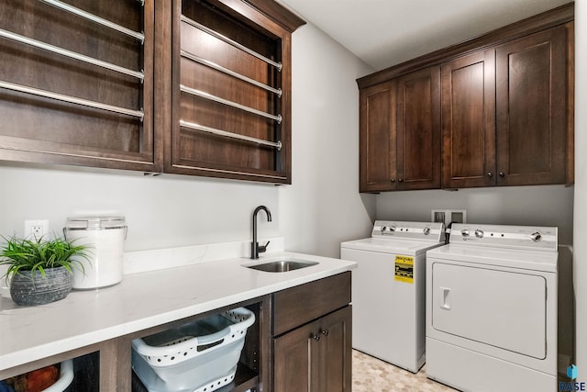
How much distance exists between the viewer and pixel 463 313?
2.01 metres

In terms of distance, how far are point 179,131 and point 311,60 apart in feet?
4.86

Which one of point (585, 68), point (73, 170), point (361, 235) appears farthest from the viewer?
point (361, 235)

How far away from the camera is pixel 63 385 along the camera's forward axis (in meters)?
0.79

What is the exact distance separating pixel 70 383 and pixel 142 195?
0.84 meters

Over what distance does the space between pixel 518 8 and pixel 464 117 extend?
2.65ft

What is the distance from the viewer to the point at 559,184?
200 cm

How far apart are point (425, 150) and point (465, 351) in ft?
4.96

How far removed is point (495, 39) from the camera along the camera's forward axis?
2168mm

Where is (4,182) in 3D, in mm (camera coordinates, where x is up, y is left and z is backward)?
(51, 1075, -1120)

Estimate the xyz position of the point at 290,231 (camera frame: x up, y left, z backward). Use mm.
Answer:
(-267, 24, -2248)

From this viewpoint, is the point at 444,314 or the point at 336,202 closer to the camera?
the point at 444,314

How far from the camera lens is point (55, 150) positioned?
105 cm

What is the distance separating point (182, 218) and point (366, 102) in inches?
82.8

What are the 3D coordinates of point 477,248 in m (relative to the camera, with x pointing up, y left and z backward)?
(-0.40, -1.40, -2.29)

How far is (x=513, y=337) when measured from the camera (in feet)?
6.00

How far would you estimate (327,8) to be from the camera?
223cm

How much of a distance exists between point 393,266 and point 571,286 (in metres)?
1.25

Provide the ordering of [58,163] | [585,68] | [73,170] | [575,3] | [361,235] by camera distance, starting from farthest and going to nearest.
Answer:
[361,235] > [575,3] > [585,68] > [73,170] > [58,163]

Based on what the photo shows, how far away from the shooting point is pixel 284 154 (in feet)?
6.15

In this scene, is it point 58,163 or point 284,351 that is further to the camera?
point 284,351

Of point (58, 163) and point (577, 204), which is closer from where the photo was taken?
point (58, 163)

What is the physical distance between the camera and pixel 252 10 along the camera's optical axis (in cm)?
168
